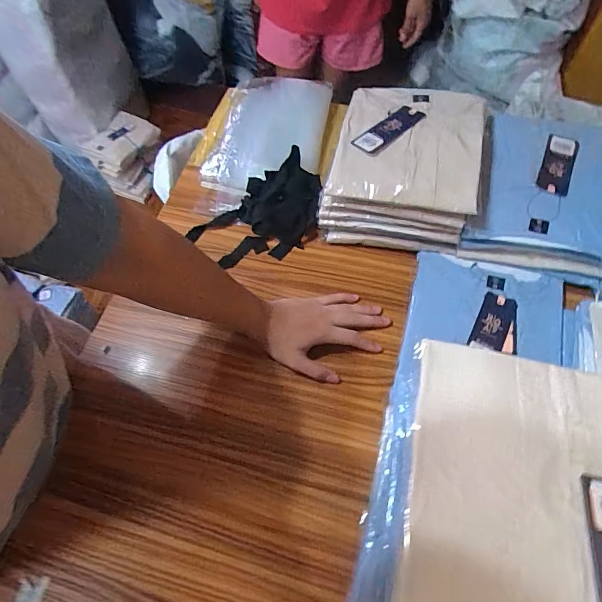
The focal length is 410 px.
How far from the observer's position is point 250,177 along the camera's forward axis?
71.0 cm

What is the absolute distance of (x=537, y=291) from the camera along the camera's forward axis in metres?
0.597

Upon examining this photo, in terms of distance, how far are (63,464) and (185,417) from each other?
161 mm

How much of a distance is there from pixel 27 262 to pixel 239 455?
0.332m

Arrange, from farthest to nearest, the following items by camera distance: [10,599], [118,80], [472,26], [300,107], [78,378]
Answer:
[118,80] → [472,26] → [300,107] → [78,378] → [10,599]

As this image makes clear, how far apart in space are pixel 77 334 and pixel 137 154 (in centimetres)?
119.0

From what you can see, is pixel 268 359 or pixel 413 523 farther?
pixel 268 359

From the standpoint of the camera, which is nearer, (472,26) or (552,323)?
(552,323)

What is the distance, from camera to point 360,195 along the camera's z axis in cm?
59.1

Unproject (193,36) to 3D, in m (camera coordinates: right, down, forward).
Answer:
(-0.485, -1.195, 1.865)

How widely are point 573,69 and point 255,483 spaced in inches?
59.71

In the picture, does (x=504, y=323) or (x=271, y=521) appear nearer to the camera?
(x=271, y=521)

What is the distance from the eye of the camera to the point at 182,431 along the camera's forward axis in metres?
0.552

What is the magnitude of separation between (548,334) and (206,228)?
1.792ft

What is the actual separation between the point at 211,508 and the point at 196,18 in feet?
6.735

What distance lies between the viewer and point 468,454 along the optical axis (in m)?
0.326

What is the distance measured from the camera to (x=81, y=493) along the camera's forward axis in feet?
1.698

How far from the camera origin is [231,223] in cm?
69.9

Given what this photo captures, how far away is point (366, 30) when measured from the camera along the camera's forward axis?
3.991 ft

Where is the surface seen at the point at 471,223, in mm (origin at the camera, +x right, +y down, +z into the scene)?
(237, -107, 571)

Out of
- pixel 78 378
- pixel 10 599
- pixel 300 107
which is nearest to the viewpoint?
pixel 10 599

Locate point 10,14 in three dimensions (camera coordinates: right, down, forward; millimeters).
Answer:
(-888, -875, 1261)

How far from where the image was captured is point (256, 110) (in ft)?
2.669
